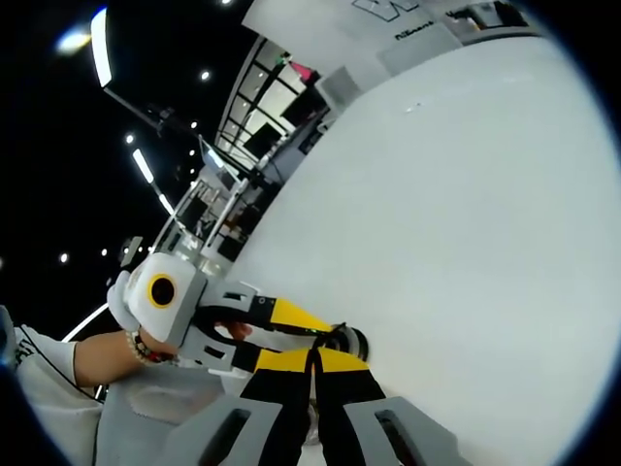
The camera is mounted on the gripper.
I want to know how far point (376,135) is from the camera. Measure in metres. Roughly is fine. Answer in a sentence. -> That's 0.35 m.
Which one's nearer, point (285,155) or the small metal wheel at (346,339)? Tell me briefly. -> Looks like the small metal wheel at (346,339).
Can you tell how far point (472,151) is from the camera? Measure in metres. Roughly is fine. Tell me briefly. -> Looks like 0.15 m.
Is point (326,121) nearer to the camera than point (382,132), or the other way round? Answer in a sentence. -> That would be point (382,132).
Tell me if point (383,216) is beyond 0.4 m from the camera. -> no
